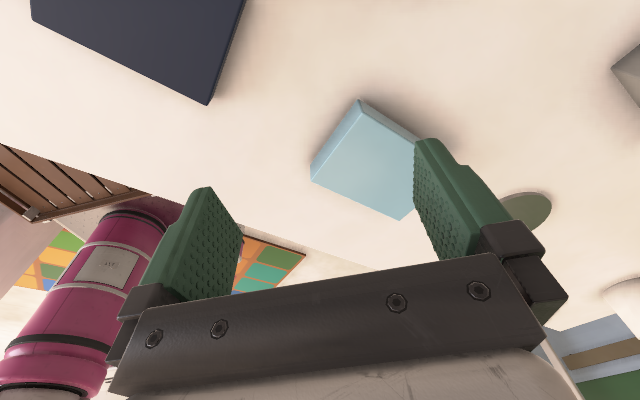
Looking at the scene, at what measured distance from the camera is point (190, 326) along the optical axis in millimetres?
66

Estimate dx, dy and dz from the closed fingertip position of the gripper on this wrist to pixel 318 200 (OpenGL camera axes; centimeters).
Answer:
(0.0, -0.4, -20.5)

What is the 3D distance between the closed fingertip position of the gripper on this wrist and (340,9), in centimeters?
15.9

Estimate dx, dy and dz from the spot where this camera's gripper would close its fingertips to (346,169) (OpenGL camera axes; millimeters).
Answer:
(28, 28, -135)

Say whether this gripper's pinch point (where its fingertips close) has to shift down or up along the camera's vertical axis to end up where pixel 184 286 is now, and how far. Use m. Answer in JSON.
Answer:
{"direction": "down", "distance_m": 0.034}

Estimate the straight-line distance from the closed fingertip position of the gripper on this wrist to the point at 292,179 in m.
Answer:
0.183

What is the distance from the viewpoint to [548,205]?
1.156 feet

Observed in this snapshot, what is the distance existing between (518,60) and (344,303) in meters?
0.280

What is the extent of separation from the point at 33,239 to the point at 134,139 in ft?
4.429

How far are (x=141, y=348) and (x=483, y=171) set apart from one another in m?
0.355

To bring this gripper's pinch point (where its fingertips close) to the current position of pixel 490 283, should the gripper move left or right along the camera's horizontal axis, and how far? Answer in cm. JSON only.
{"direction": "right", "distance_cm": 3.9}

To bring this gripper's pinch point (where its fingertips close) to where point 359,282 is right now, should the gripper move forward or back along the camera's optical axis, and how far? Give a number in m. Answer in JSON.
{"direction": "back", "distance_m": 0.067}

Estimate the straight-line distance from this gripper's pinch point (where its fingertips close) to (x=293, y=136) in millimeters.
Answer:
156

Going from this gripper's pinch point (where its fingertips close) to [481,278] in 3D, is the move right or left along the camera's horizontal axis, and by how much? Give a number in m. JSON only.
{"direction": "right", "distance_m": 0.038}

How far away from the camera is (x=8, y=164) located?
2.585 ft

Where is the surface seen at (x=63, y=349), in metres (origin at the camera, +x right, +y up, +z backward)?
(-0.607, -0.354, -0.618)

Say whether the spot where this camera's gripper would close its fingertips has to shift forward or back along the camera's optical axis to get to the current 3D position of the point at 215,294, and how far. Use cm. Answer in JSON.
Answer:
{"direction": "back", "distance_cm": 2.1}

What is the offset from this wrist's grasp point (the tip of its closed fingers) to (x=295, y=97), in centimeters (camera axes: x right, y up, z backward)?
(-2.1, 9.3, -11.3)

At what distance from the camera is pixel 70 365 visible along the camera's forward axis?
0.609m

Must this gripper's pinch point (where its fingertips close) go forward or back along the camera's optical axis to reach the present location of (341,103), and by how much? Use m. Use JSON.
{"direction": "forward", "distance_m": 0.118}
